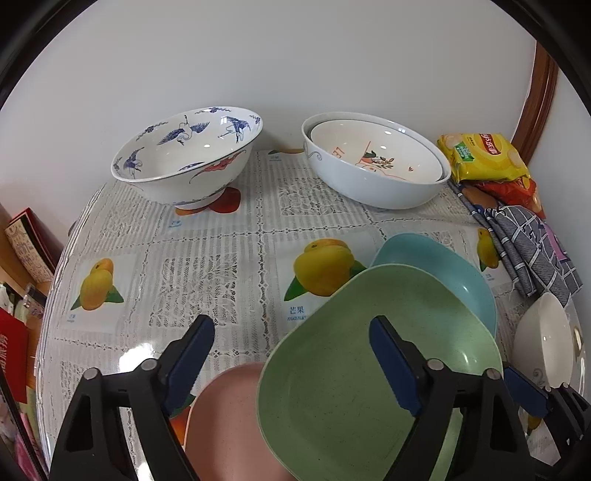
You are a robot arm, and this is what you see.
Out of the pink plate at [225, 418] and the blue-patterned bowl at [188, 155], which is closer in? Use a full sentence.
Between the pink plate at [225, 418] and the blue-patterned bowl at [188, 155], the one more in the foreground is the pink plate.
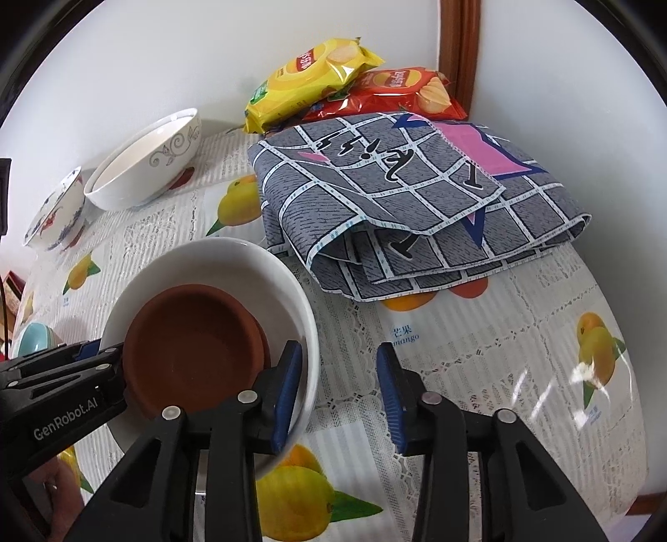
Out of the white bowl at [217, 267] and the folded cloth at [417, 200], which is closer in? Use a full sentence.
Between the white bowl at [217, 267] and the folded cloth at [417, 200], the one more in the foreground is the white bowl.
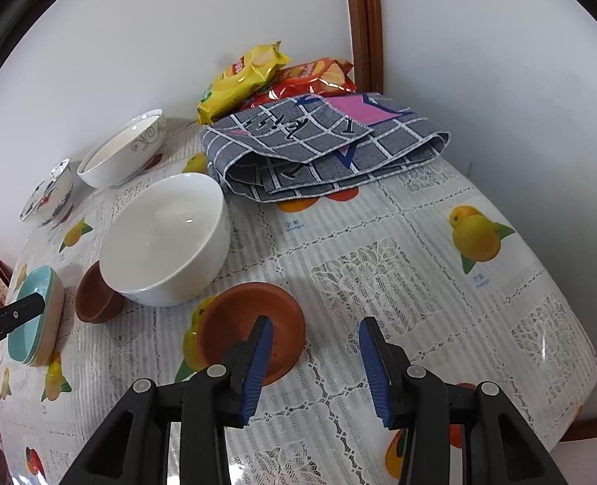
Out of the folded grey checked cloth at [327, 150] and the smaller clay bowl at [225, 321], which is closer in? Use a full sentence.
Between the folded grey checked cloth at [327, 150] and the smaller clay bowl at [225, 321], the one more in the foreground is the smaller clay bowl.
